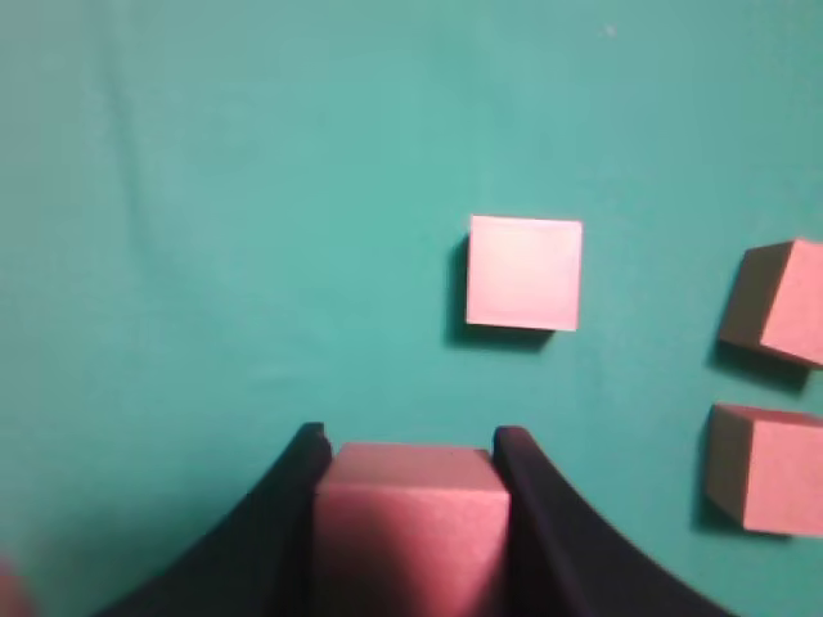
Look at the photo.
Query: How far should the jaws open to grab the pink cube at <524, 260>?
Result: ~30 mm
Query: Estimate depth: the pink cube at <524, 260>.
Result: ~171 mm
